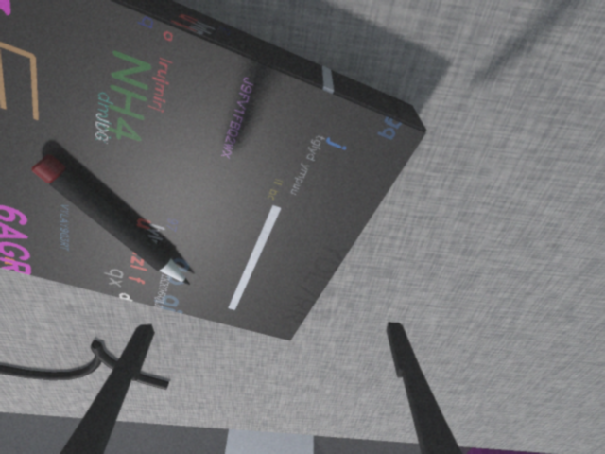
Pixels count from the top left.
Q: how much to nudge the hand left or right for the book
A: 3.6 cm to the left
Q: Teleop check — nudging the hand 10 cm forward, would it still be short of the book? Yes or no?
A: no
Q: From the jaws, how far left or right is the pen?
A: 7.5 cm to the left
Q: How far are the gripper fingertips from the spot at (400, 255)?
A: ~11.9 cm
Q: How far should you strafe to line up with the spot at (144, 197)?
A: 6.0 cm to the left
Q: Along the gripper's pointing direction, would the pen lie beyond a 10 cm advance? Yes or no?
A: no
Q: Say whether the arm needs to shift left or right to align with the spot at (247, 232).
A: left
